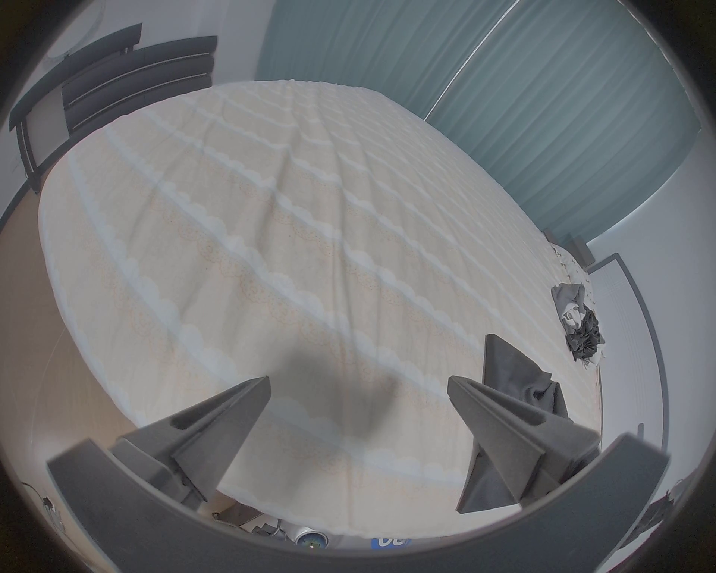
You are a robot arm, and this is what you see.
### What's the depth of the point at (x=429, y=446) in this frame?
13.5 centimetres.

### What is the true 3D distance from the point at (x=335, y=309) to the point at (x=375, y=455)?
12.1 centimetres.

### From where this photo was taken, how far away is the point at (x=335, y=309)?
16.1 centimetres.

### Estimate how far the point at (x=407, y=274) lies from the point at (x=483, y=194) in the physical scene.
59.6 centimetres.

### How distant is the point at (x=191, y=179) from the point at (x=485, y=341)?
40.3 centimetres.

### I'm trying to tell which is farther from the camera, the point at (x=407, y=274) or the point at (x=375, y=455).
The point at (x=407, y=274).

